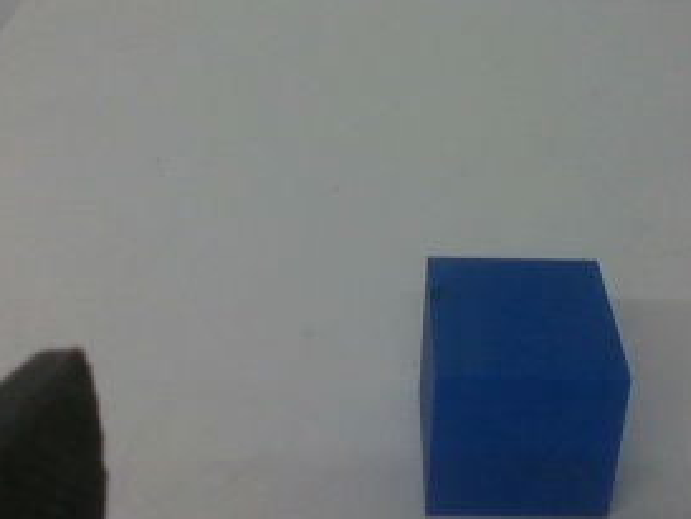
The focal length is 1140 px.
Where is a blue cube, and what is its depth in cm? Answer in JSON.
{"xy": [525, 365], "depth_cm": 28.9}
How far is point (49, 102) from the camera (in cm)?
51.7
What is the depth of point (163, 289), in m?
0.40
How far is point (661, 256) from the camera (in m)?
0.42
